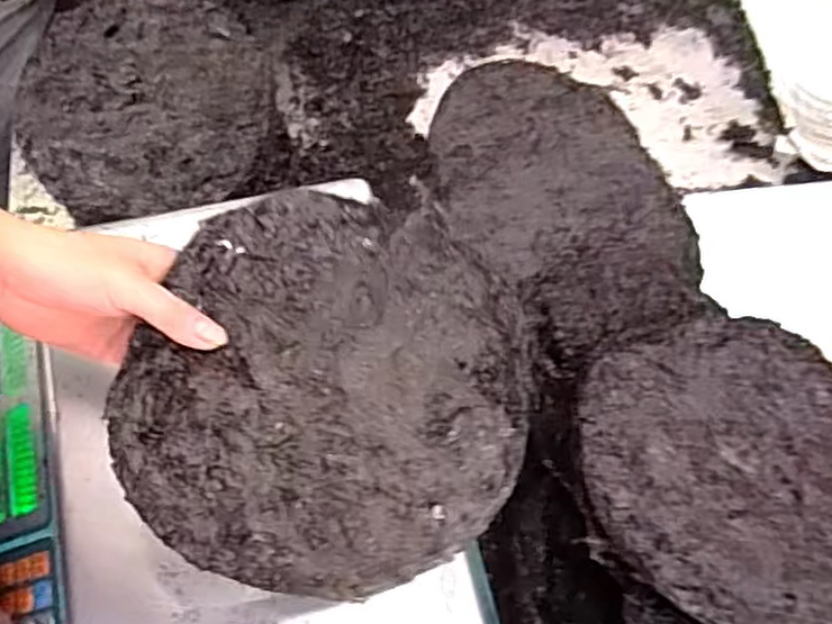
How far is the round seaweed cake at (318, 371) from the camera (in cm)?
36.1
